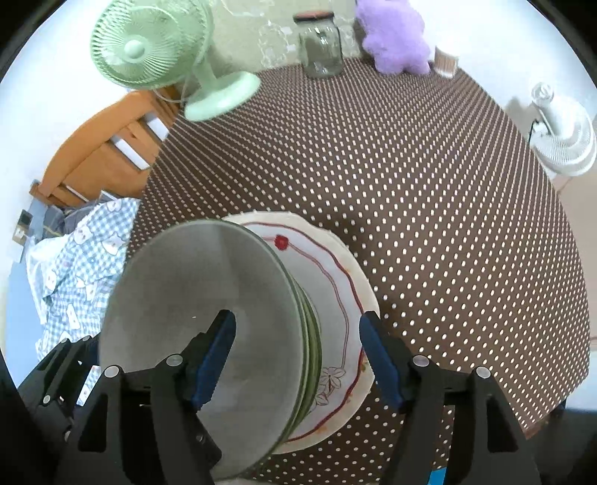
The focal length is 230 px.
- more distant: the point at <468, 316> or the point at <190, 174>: The point at <190, 174>.
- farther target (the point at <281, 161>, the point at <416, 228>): The point at <281, 161>.
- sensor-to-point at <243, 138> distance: 305 millimetres.
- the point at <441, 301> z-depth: 181 millimetres.
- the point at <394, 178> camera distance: 232 millimetres.
